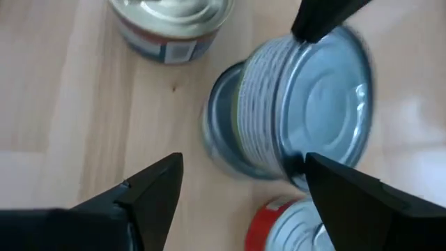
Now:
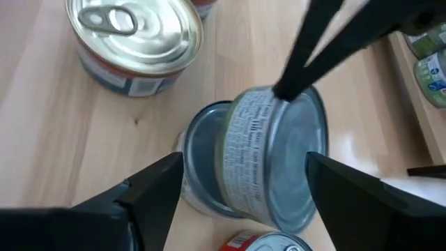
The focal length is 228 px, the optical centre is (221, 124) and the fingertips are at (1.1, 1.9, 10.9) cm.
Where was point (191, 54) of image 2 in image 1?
[224, 12]
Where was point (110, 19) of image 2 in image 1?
out of view
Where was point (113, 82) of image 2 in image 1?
[149, 50]
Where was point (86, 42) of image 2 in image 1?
[121, 12]
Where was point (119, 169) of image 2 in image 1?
[160, 141]
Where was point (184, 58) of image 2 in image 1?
[217, 17]
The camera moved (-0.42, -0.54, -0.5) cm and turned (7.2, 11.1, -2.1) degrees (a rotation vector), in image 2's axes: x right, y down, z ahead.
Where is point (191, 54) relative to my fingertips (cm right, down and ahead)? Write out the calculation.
In image 1: (224, 12)
Lens distortion: small
With the camera's turn undone = (224, 12) rotated by (-7.2, -11.1, 2.1) degrees = (184, 44)
Shift in y = 44 − 54 = -10 px
Pixels from centre = 44 − 124 = -80 px
Depth = (focal length × move down − pixels from centre × move ahead) ÷ shift = (228 × (-0.54) − (-80) × (-0.5)) ÷ (-10) = (-123.12 − 40) ÷ (-10) = -163.12 ÷ (-10) = 16.3 cm
Right of the camera = (x − centre x) × depth ÷ focal length = (191 − 221) × 16.3 ÷ 228 = -2.1 cm
Down from the camera = (y − centre y) × depth ÷ focal length = (54 − 124) × 16.3 ÷ 228 = -5.0 cm
From the fingertips = (right, down, depth) − fingertips = (-2.1, -5.0, 16.3) − (1.1, 1.9, 10.9) = (-3.2, -6.9, 5.4) cm
Would the fingertips close on that exact spot? no
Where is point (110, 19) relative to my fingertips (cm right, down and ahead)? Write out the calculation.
In image 1: out of view, so can't triangulate
Depth by eye ≈ 14.4 cm
Right of the camera = (x − centre x) × depth ÷ focal length = (110 − 221) × 14.4 ÷ 228 = -7.0 cm
Down from the camera = (y − centre y) × depth ÷ focal length = (19 − 124) × 14.4 ÷ 228 = -6.6 cm
From the fingertips = (right, down, depth) − fingertips = (-7.0, -6.6, 14.4) − (1.1, 1.9, 10.9) = (-8.1, -8.5, 3.5) cm
Would the fingertips close on that exact spot? no
